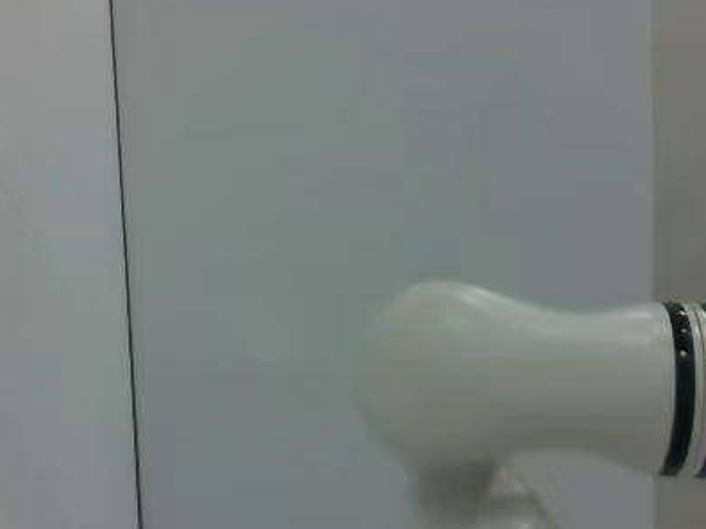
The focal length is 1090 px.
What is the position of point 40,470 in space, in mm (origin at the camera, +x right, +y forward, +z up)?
(-201, 685, -133)

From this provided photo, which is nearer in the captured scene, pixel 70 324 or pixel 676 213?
pixel 70 324

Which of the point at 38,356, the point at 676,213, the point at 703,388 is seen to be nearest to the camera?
the point at 703,388

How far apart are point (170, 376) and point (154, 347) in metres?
0.025

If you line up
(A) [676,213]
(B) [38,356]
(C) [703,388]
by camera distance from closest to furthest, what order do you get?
(C) [703,388]
(B) [38,356]
(A) [676,213]

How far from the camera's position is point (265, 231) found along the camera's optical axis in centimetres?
78.7

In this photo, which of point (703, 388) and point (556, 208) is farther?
point (556, 208)

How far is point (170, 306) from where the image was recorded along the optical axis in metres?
0.802

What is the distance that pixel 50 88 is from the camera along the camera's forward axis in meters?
0.719

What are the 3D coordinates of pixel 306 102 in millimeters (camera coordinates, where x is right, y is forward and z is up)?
(-33, 779, 115)

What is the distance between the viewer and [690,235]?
1721mm

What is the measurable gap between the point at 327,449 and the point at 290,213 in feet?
0.567

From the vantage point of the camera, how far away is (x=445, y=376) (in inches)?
15.82

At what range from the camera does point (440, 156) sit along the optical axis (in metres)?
0.762

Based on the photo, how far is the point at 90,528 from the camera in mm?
743

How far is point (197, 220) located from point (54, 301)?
0.133m

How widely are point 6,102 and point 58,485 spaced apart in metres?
0.250

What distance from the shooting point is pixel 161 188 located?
801mm

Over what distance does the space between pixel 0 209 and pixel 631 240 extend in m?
0.407

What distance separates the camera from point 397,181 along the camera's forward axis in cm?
76.8

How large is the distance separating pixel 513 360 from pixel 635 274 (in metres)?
0.361

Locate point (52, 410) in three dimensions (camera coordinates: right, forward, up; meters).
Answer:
(-0.198, 0.703, -0.096)

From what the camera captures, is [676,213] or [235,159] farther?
[676,213]
